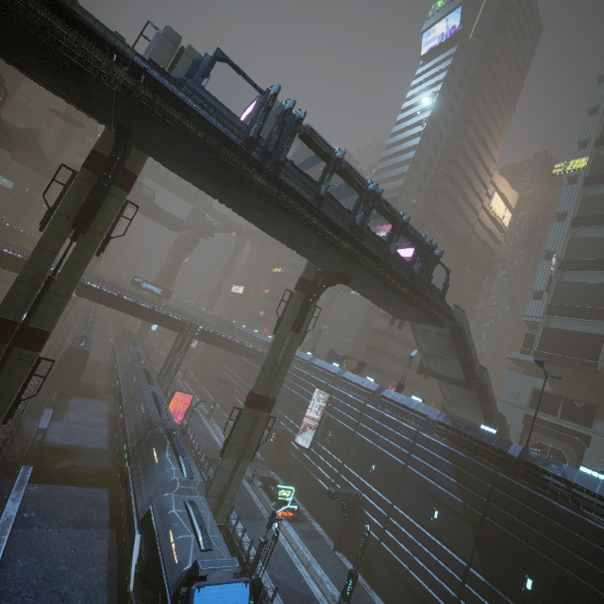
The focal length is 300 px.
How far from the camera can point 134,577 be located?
14664 millimetres

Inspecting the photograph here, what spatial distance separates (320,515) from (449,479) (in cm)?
1356

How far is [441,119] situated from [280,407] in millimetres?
58844

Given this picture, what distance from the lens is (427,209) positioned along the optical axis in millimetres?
54000

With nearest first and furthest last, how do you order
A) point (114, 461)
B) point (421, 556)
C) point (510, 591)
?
point (510, 591), point (421, 556), point (114, 461)

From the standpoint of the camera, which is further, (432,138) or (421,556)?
(432,138)

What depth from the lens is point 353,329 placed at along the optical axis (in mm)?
51281

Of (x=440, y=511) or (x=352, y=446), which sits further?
(x=352, y=446)

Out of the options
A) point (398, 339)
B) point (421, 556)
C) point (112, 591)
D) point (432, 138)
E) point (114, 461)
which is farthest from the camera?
point (432, 138)

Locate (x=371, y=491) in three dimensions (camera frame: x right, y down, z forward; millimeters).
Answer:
(5904, 16105, 25703)

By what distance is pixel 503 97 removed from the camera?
61.2 meters

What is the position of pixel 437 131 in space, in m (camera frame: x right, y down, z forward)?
(25.41, -31.96, 56.66)

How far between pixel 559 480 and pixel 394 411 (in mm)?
12016

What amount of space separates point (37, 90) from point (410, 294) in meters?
110

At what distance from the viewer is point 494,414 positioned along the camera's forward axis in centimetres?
2834

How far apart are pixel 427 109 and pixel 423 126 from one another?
15.3ft

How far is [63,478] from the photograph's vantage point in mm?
22125

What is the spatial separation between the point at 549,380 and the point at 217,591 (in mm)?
40167

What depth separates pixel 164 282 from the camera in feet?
240

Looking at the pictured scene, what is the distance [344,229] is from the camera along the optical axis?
1636 centimetres

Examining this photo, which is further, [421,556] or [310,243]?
[421,556]

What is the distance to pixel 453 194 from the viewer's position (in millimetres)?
54562

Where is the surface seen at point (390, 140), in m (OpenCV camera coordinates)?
(17.97, -32.96, 61.50)
